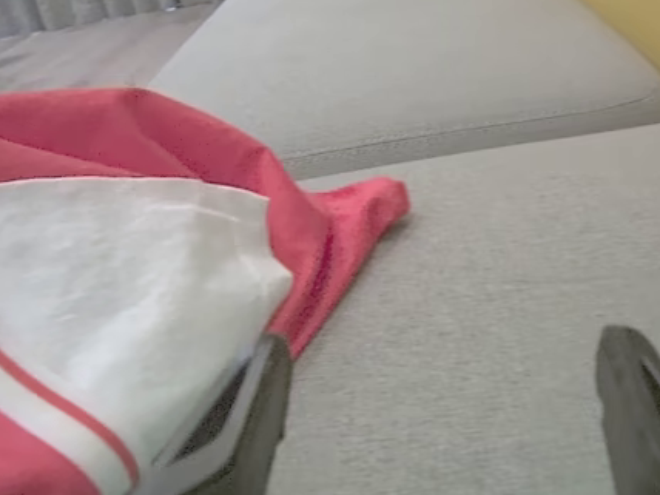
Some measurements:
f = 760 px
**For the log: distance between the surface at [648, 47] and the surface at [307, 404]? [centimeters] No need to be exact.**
67 cm

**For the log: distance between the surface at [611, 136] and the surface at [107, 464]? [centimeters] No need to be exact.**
35 cm

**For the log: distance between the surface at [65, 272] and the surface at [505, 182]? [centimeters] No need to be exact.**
24 cm

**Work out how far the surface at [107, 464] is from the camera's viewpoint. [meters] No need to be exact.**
0.22 m

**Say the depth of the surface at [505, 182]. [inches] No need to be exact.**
16 in

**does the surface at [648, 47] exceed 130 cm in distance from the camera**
no

